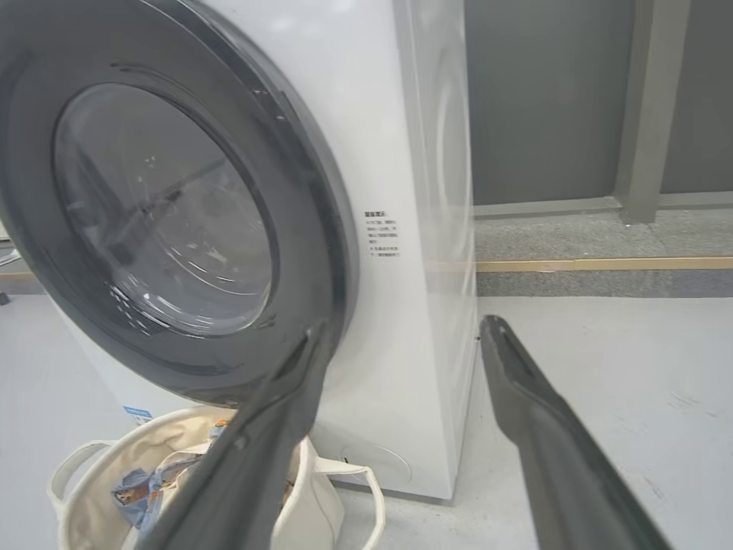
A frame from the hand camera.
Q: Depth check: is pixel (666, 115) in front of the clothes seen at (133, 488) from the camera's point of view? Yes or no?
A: No
